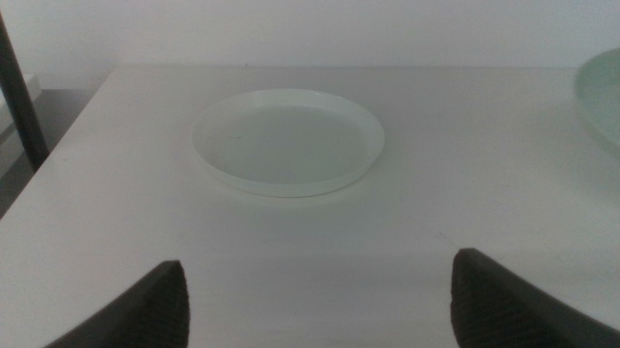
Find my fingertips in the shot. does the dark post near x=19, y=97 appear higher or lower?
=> Higher.
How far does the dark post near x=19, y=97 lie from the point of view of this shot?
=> 37.3 cm.
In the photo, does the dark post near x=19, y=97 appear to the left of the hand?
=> Yes.
